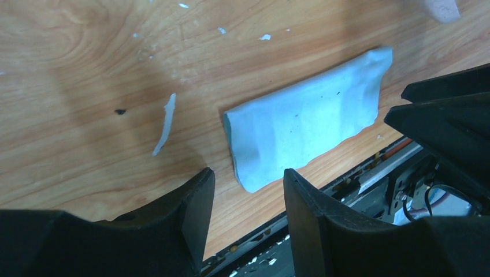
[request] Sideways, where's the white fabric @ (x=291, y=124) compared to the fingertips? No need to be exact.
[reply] right 1 inch
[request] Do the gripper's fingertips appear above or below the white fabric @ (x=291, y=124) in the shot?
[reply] below
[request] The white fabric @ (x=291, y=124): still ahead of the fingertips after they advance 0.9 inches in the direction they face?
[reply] yes
